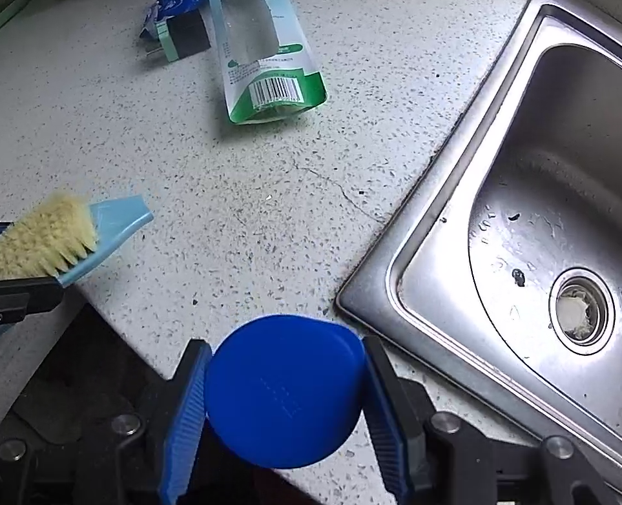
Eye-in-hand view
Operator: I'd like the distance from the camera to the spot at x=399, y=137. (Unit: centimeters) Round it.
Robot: 25 cm
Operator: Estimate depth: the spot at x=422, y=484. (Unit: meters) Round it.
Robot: 0.06 m
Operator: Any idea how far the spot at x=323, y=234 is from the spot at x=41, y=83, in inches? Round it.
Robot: 13 in
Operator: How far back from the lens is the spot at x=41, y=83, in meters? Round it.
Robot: 0.30 m
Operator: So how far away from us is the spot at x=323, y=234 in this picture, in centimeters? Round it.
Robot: 22 cm
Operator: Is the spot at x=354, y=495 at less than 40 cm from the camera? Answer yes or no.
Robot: yes
